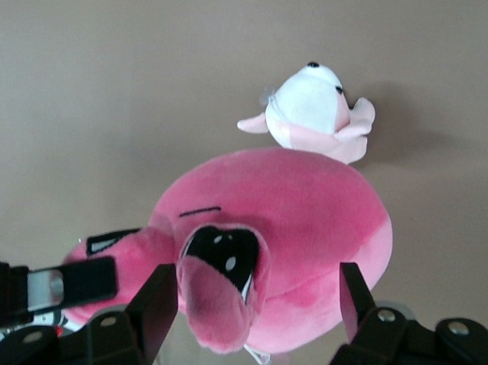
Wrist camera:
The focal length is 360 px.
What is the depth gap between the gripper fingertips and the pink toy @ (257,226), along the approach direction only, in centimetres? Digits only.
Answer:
2.6
